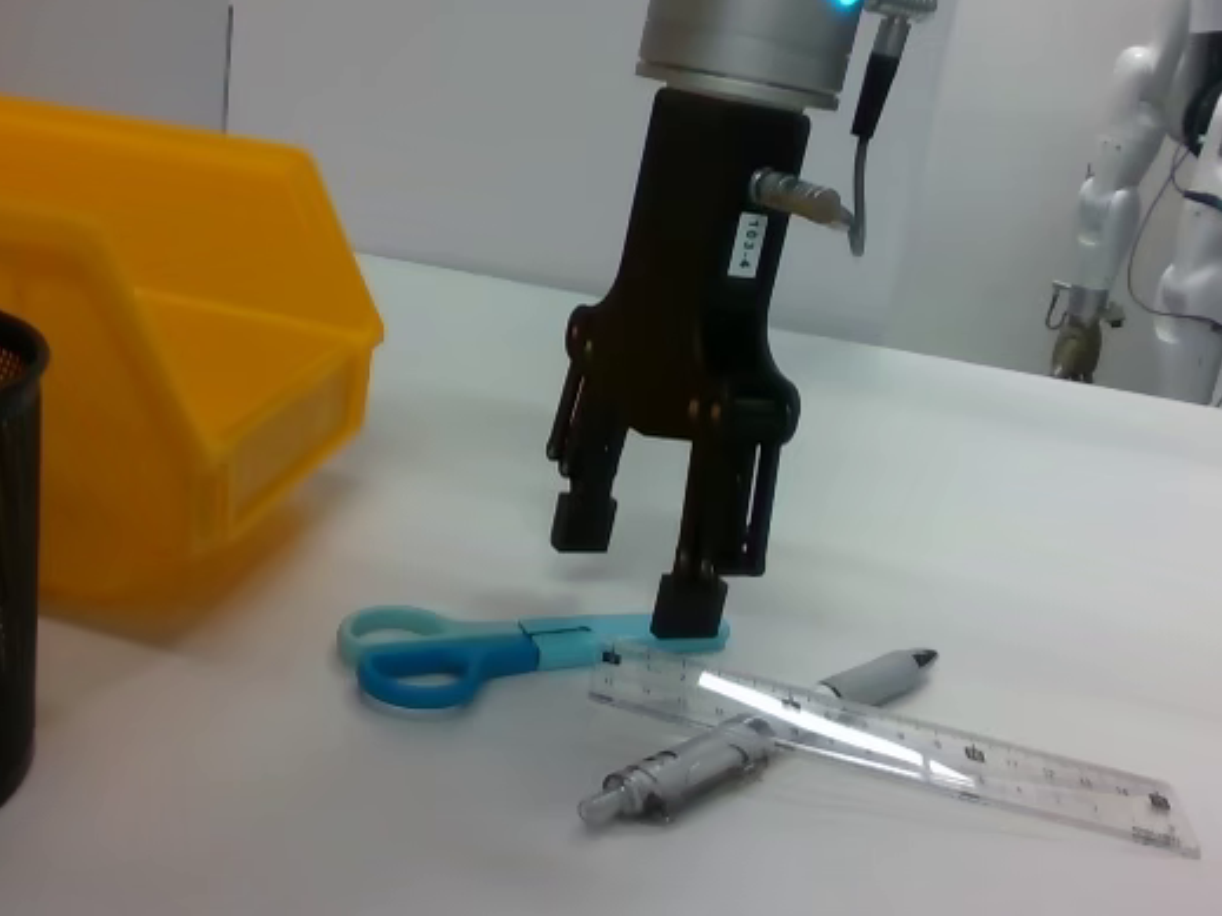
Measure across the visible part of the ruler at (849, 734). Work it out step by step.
Actual span: about 15.9 cm
Edges: (597, 667), (1186, 824)
Apparent span = sqrt((1186 - 597)^2 + (824 - 667)^2) = 610 px
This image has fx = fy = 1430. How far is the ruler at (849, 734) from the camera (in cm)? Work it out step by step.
Distance from the camera = focal length * actual span / apparent span = 1430 * 15.9 / 610 = 37.3 cm
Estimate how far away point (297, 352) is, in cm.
50.5
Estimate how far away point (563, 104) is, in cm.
81.0
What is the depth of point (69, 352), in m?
0.39
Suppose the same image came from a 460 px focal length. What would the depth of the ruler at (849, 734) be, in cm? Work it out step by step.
Distance from the camera = focal length * actual span / apparent span = 460 * 15.9 / 610 = 12.0 cm
